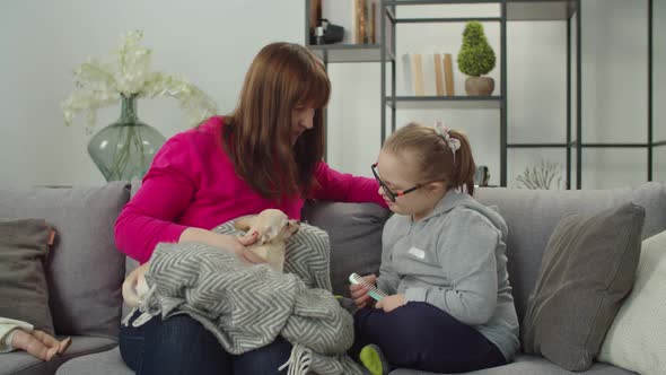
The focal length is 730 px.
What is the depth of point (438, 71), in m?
3.180
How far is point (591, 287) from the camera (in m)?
1.510
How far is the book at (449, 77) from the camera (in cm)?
317.2
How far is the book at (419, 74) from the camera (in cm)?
317.2
